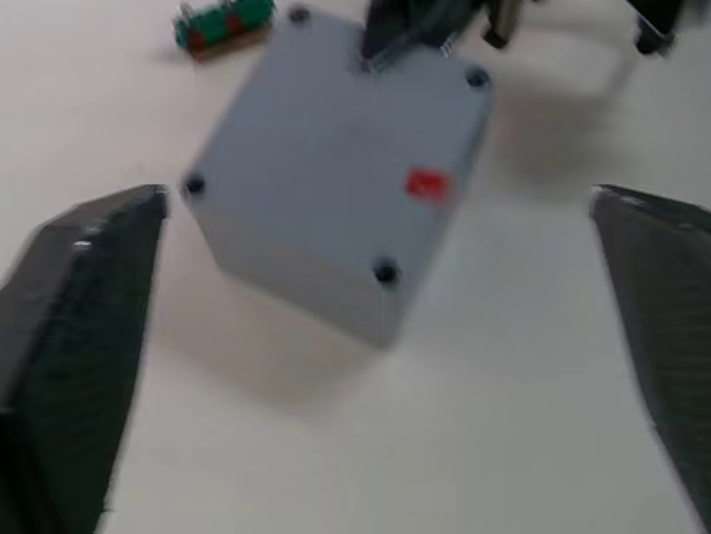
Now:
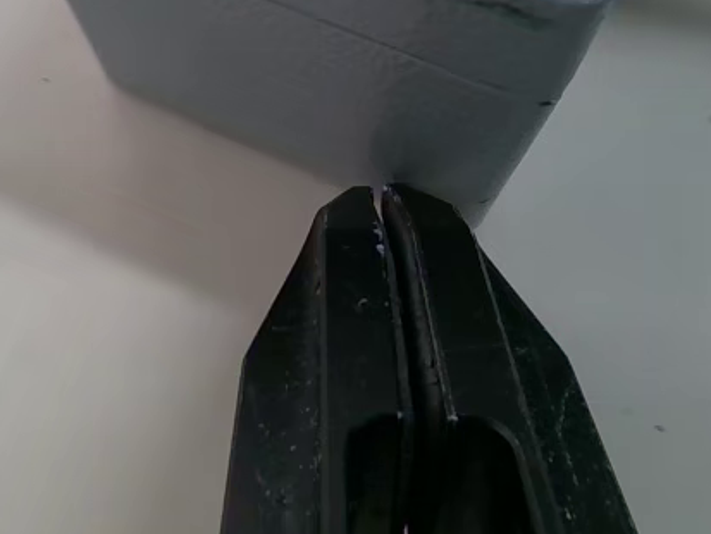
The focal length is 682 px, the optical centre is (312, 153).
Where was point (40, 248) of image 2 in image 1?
[249, 426]
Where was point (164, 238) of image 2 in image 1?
[309, 404]
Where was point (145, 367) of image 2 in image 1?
[321, 470]
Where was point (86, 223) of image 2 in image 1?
[268, 406]
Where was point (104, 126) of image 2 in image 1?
[259, 354]
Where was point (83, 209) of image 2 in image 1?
[264, 400]
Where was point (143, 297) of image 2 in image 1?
[308, 436]
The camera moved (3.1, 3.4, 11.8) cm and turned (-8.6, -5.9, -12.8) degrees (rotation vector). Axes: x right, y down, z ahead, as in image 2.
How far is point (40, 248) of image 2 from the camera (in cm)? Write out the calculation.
Same point in image 1: (249, 426)
Lens distortion: small
Corrected for the turn = (249, 426) rotated by (8.6, 5.9, 12.8) degrees = (275, 301)
Shift in x = 275 - 40 = 235 px
Pixels from centre = 275 - 312 = -37 px
Depth = (focal length · move right - pixels from centre · move ahead) / shift = (682 · 3.1 - (-37) · 11.8) / 235 = (2114.2 - (-436.6)) / 235 = 2550.8 / 235 = 10.9 cm
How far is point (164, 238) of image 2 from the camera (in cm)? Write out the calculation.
Same point in image 1: (309, 404)
Lens distortion: small
Corrected for the turn = (309, 404) rotated by (8.6, 5.9, 12.8) degrees = (335, 295)
Shift in x = 335 - 164 = 171 px
Pixels from centre = 335 - 312 = 23 px
Depth = (focal length · move right - pixels from centre · move ahead) / shift = (682 · 3.1 - 23 · 11.8) / 171 = (2114.2 - 271.4) / 171 = 1842.8 / 171 = 10.8 cm
